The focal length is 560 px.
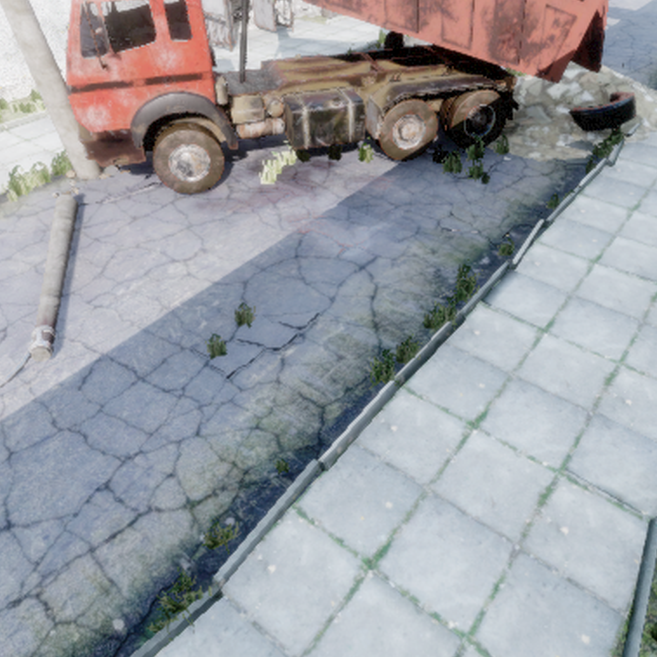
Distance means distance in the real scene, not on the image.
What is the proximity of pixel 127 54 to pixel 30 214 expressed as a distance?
3598 mm

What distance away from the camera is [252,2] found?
1922 centimetres

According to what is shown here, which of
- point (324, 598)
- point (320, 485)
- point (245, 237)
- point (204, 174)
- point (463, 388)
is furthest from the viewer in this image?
point (204, 174)

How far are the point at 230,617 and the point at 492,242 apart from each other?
6630mm

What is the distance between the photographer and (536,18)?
32.3 ft

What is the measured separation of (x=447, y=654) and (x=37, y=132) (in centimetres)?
1364

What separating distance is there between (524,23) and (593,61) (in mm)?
2150

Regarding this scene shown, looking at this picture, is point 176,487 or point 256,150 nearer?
point 176,487

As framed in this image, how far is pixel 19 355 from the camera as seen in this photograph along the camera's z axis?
758cm

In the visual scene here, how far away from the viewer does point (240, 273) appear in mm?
8731

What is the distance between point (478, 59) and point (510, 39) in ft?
3.44

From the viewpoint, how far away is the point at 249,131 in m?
10.4

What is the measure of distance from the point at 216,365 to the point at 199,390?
1.32 ft

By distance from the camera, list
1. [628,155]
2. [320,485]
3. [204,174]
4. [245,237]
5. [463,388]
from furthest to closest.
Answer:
[628,155], [204,174], [245,237], [463,388], [320,485]

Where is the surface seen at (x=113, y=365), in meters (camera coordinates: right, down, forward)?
(-2.77, 0.45, 7.36)

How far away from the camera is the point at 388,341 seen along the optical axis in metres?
7.48

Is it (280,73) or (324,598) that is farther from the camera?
(280,73)

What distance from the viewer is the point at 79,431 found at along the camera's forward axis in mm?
6606

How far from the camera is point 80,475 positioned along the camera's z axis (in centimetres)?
618

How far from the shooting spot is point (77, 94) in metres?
8.86

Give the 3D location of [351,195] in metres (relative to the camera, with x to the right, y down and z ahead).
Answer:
(0.46, -2.56, 10.43)

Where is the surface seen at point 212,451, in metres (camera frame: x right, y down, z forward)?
(-1.27, 1.33, 6.32)
